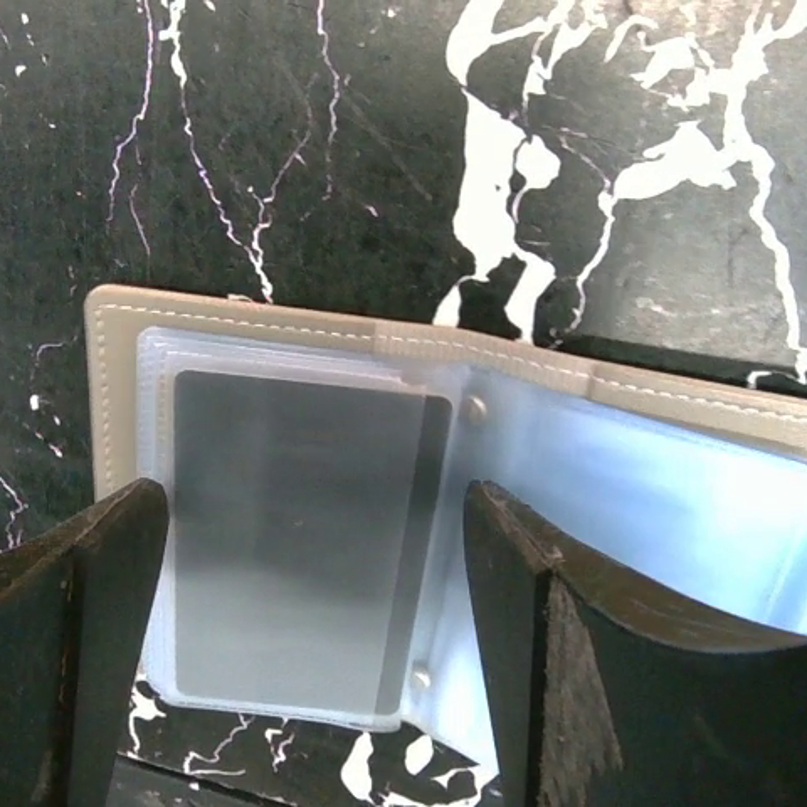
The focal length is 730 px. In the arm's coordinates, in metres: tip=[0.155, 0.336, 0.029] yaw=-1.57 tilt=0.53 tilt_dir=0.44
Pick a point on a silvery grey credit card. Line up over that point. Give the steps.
Silvery grey credit card: at (298, 441)
Spot straight below the gripper: (322, 473)
Error right in the image: about -0.006 m
Error up in the image: about 0.008 m
Image right, in the arm's axes = (cos(yaw), sin(yaw)) = (cos(-1.57), sin(-1.57)) = (0.001, -1.000)
Image up, in the arm's axes = (-sin(yaw), cos(yaw)) = (1.000, 0.001)
Move = error right * image right + error up * image up = -0.006 * (0.001, -1.000) + 0.008 * (1.000, 0.001) = (0.008, 0.006) m
New position = tip + move = (0.155, 0.336) + (0.008, 0.006) = (0.163, 0.342) m
Distance to move = sqrt(0.008^2 + 0.006^2) = 0.010 m
Lined up before moving (within 0.02 m)? 0.010 < 0.02, so yes
